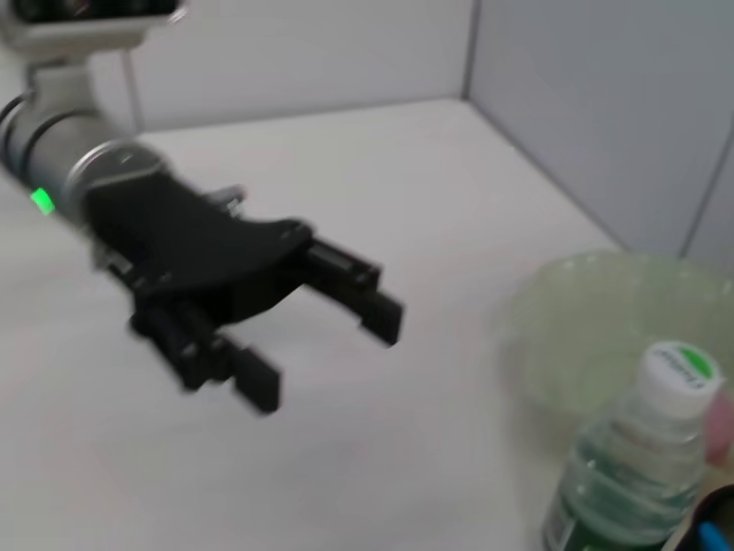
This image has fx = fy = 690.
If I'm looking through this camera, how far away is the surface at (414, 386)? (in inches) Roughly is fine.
About 20 inches.

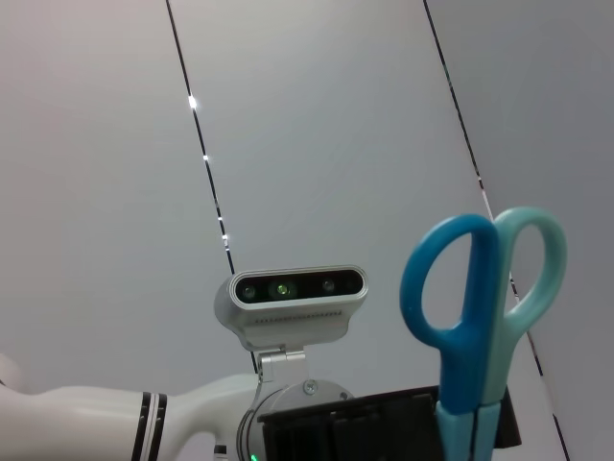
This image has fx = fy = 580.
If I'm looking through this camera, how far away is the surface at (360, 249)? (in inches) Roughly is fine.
About 33 inches.

